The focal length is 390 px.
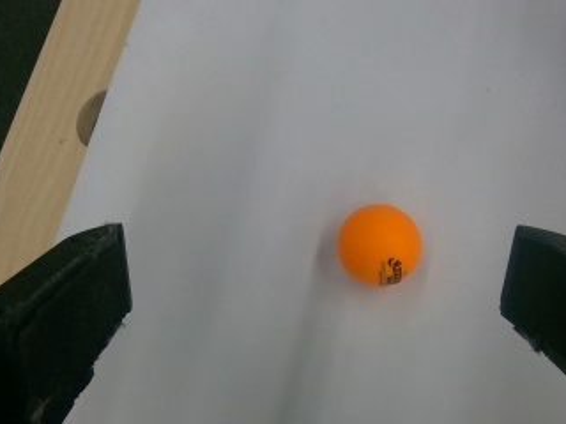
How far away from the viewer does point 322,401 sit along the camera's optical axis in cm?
19.8

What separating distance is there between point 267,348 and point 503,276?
128mm

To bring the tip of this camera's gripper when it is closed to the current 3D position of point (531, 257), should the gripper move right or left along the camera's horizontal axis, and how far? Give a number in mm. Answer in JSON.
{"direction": "right", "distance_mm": 42}

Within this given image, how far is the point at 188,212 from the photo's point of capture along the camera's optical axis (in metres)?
0.24

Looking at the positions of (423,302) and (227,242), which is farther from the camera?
(227,242)

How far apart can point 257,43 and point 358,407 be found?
0.744 ft

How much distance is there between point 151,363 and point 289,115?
0.552 feet

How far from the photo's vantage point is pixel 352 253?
17.8cm

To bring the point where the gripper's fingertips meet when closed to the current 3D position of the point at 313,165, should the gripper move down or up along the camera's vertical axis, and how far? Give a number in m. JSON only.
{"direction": "up", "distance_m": 0.035}

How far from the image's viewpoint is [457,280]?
0.20 metres

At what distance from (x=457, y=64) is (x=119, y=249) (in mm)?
221

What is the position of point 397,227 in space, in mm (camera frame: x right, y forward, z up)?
(52, 175, -7)

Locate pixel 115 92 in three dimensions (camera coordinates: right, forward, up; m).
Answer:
(-0.118, 0.269, 0.084)

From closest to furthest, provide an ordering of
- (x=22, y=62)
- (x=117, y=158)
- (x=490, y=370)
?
1. (x=490, y=370)
2. (x=117, y=158)
3. (x=22, y=62)

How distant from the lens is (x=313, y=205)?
0.729 feet

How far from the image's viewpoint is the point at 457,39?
228 millimetres

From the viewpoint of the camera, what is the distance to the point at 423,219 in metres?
0.21

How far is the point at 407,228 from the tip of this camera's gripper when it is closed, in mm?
78

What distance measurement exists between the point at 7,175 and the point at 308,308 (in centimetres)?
25.9

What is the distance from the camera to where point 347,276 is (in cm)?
21.0

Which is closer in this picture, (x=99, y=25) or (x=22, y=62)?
(x=99, y=25)

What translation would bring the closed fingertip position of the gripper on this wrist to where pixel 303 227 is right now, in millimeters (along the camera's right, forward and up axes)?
(3, 107, -1)

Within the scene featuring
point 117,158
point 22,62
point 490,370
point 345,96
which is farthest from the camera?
point 22,62

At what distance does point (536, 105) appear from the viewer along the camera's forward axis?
211 mm

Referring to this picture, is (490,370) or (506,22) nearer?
(490,370)

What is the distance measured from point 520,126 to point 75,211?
276 millimetres

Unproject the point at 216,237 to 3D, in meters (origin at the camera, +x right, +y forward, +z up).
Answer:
(-0.040, 0.230, -0.015)
